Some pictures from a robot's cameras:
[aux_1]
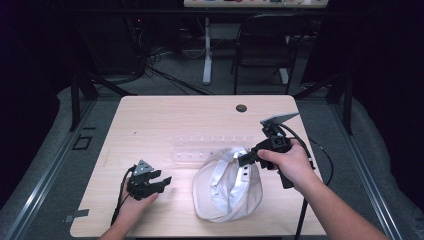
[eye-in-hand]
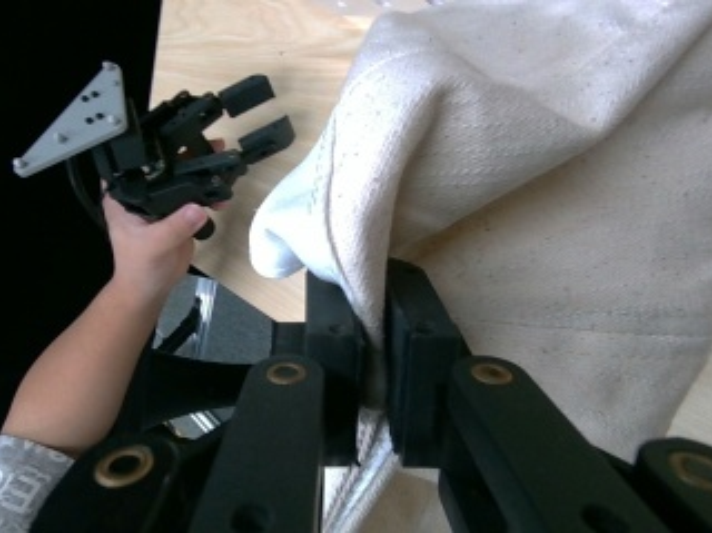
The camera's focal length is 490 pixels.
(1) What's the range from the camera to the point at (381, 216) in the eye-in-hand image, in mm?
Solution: 87 mm
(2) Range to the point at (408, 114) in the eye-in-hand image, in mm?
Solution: 84 mm
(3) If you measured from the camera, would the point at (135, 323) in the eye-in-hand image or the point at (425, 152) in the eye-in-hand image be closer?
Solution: the point at (425, 152) in the eye-in-hand image
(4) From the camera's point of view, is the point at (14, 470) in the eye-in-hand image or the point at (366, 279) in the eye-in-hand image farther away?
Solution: the point at (14, 470) in the eye-in-hand image
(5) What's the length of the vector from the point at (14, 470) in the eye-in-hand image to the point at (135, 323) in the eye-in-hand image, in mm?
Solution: 148 mm
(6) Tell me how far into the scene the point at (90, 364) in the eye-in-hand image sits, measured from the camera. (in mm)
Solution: 396 mm
